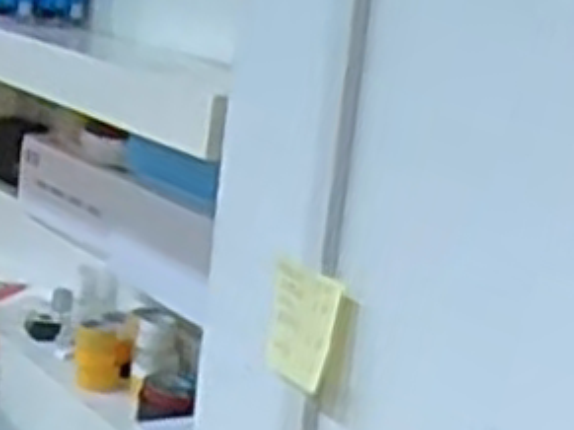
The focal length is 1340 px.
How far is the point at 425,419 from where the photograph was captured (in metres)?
0.812

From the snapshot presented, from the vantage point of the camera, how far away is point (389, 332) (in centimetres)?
83.0

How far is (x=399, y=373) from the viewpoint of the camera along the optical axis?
825 millimetres

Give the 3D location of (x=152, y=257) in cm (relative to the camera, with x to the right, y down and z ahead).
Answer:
(-16.1, 5.1, 159.3)

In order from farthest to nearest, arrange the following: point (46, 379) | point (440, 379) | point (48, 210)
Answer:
point (48, 210), point (46, 379), point (440, 379)

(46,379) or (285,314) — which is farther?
(46,379)

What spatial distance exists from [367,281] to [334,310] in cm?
2.8

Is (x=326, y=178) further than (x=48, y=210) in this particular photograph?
No

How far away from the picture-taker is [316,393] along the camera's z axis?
2.793 feet

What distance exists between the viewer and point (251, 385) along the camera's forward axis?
919 mm

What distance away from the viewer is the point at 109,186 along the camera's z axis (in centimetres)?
180.3

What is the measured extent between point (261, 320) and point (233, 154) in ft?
0.439

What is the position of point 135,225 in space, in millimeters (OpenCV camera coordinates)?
(-196, 14, 1715)

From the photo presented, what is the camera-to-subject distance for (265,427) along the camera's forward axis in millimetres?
902

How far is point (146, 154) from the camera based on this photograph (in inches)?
67.34

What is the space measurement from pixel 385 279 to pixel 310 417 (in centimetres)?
11.1

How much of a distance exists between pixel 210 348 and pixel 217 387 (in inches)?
1.36

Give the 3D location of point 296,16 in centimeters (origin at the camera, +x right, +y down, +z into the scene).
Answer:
(0.6, -12.7, 87.1)

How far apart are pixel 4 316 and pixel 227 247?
90.3cm

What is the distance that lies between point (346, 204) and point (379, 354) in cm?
9.6

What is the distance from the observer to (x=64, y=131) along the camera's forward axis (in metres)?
1.856

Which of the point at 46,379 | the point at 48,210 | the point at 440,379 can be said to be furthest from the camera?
the point at 48,210
